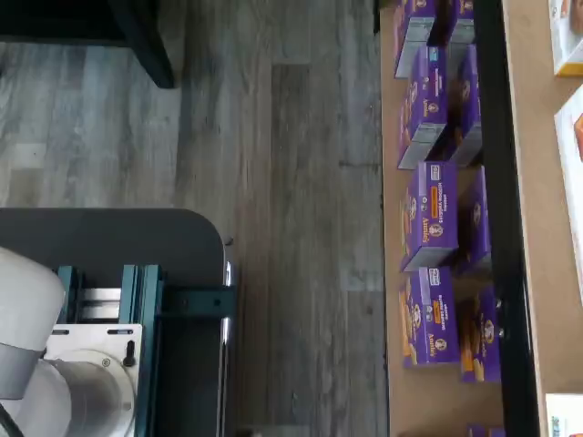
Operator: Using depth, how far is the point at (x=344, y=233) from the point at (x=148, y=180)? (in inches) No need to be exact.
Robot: 17 in
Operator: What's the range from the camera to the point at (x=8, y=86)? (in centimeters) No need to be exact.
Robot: 121 cm
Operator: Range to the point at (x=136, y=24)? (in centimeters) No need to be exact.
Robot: 100 cm
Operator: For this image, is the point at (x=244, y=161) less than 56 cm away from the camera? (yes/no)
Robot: no
